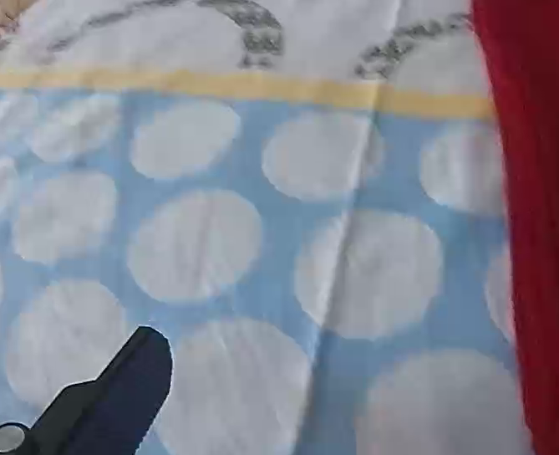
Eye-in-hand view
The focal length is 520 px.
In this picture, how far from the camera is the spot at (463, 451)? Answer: 127 mm
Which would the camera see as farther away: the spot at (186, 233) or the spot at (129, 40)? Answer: The spot at (129, 40)
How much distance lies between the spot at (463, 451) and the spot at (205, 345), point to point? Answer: 84 mm
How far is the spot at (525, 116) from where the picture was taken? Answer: 184 mm
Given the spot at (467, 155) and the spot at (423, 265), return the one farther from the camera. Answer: The spot at (467, 155)
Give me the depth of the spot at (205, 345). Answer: 160 mm
